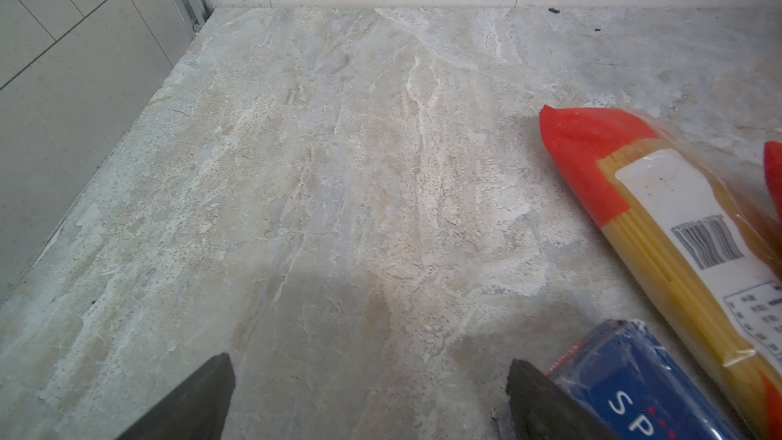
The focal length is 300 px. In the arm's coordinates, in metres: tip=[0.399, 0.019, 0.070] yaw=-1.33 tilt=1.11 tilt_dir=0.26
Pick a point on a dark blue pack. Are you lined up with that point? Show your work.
Dark blue pack: pixel (618, 374)
Spot straight below the gripper: (379, 385)
Gap right in the picture: about 0.095 m
Gap up in the picture: about -0.001 m
Picture right, in the arm's axes = (cos(yaw), sin(yaw)) = (cos(-1.33), sin(-1.33)) = (0.238, -0.971)
Picture up, in the arm's axes = (-sin(yaw), cos(yaw)) = (0.971, 0.238)
Move = gap right * picture right + gap up * picture up = 0.095 * (0.238, -0.971) + (-0.001) * (0.971, 0.238) = (0.022, -0.092) m
Goal = tip + move = (0.399, 0.019) + (0.022, -0.092) = (0.421, -0.073) m
Distance to move = sqrt(0.022^2 + (-0.092)^2) = 0.095 m
Lined up (within 0.02 m)? 0.095 >= 0.02, so no
